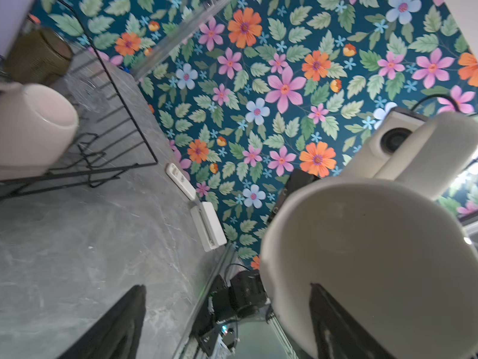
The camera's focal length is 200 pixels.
> Along the tool's pointing axis, how far past the tip is the white mug located at <16, 136>? Use m. Digits only.
0.152
> Tell me the sideways distance I'd have to cover to line up with the white mug located at <16, 136>. Use m.
left 0.224
> According to the camera on the gripper, do we move up or down to point at the white mug located at <16, 136>?
up
